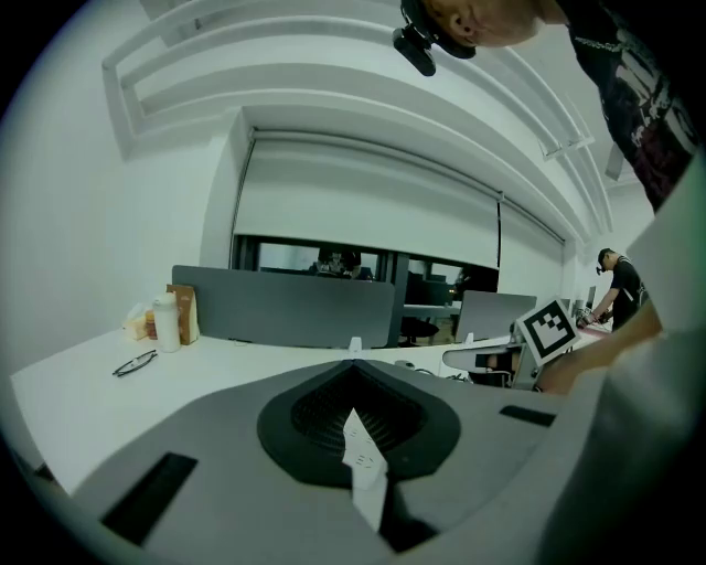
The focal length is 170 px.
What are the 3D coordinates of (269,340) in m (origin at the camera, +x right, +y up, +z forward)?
(-0.279, -0.201, 0.514)

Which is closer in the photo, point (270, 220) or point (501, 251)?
point (270, 220)

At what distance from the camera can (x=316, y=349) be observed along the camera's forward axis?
1.804 ft

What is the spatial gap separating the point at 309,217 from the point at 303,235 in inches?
3.67

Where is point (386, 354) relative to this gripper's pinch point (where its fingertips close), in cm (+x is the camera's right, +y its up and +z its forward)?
(11.6, -21.1, 45.4)

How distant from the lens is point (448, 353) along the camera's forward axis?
0.221m

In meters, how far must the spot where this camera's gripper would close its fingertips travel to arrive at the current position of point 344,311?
0.437

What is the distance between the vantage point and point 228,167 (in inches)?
22.59

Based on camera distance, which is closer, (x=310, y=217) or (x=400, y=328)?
(x=310, y=217)

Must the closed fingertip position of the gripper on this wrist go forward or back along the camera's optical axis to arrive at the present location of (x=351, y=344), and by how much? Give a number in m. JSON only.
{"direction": "forward", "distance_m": 0.444}

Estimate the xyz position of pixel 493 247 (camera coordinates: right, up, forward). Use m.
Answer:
(1.052, 0.251, 1.009)

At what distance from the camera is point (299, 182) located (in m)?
0.758

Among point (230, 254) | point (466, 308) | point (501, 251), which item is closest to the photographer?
point (466, 308)

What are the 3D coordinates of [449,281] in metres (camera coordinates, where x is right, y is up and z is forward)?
(0.641, -0.004, 1.007)

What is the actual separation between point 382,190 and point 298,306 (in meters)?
0.741

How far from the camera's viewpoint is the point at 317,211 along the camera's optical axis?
0.786 m

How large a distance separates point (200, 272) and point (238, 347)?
283 millimetres

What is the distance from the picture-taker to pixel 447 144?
2.240 ft

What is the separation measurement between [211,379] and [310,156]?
1.024 meters

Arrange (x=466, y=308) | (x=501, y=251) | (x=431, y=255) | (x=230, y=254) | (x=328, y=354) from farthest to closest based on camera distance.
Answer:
1. (x=501, y=251)
2. (x=431, y=255)
3. (x=230, y=254)
4. (x=466, y=308)
5. (x=328, y=354)

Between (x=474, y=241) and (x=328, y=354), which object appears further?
(x=474, y=241)

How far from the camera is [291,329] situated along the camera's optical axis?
52.1 cm

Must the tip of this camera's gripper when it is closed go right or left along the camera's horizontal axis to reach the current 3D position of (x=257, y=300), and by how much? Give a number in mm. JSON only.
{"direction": "left", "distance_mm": 311}

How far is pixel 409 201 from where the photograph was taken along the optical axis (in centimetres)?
86.6

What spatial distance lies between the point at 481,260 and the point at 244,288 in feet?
4.464

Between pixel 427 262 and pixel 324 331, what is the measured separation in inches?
29.51

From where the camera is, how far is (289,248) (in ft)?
2.905
